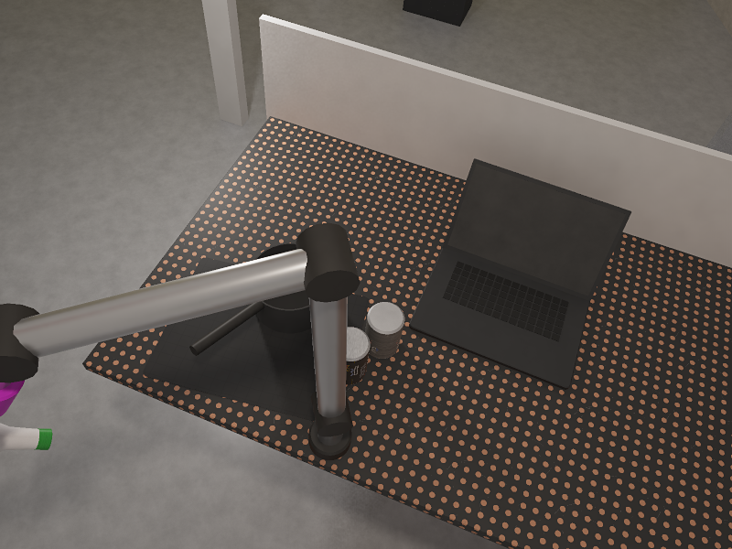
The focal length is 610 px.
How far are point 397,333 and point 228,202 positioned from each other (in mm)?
568

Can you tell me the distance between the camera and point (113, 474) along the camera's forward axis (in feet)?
6.28

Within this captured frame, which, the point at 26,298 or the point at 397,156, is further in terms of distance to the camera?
the point at 26,298

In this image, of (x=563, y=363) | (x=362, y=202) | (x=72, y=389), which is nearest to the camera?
(x=563, y=363)

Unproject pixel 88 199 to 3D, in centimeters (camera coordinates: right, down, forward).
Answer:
(-116.4, -31.3, 254.9)

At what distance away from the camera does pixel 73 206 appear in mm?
2524

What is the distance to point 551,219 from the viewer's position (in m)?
1.34

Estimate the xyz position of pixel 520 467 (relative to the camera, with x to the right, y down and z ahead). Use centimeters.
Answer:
(29.1, 36.4, 114.8)

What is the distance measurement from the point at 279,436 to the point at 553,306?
0.66 meters

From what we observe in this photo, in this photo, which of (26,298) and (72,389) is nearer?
(72,389)

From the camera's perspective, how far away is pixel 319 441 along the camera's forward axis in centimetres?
111.2

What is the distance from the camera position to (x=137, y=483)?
190.4 centimetres

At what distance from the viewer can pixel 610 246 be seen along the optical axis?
4.335 ft

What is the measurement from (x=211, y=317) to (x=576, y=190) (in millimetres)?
903

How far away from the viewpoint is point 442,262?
140.0 cm

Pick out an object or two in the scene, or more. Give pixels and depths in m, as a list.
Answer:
- can (384, 329): 1.172 m
- laptop (519, 272): 1.393 m

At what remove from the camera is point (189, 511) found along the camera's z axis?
6.126 ft

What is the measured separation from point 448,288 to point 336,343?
0.61 meters
